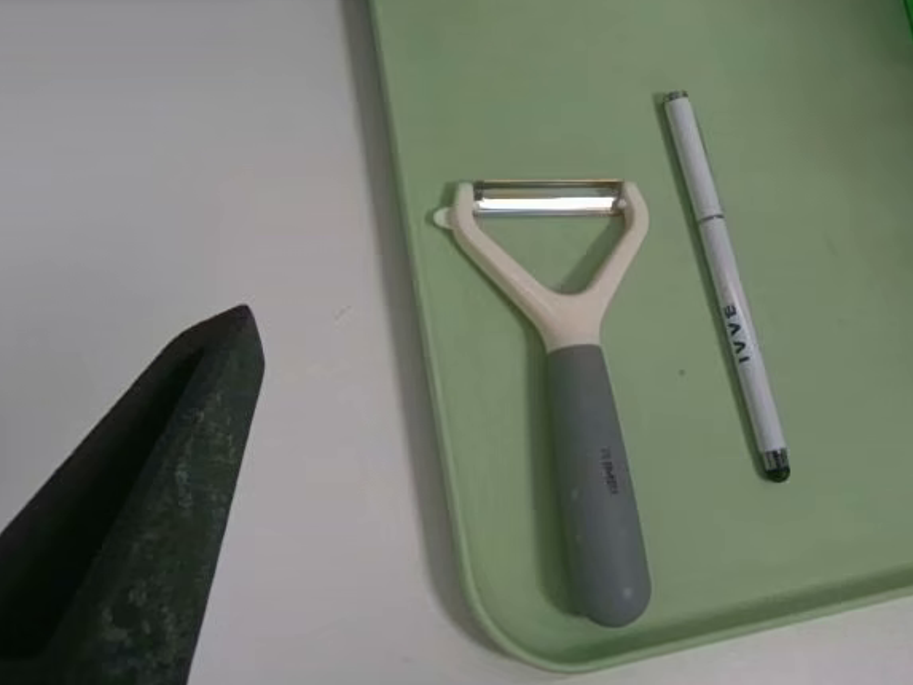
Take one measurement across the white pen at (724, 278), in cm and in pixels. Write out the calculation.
Real span ≈ 14.0 cm
Edge pixels: (674, 91), (779, 480)
Span in the image = sqrt((779 - 674)^2 + (480 - 91)^2) = 403 px
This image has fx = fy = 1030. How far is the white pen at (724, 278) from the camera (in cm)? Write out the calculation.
Distance from the camera = focal length * real span / span in the image = 1030 * 14.0 / 403 = 35.8 cm
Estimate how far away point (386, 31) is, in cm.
33.6
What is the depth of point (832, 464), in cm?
35.7
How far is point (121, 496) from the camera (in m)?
0.09
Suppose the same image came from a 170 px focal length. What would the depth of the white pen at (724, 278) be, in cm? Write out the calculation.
Distance from the camera = focal length * real span / span in the image = 170 * 14.0 / 403 = 5.9 cm
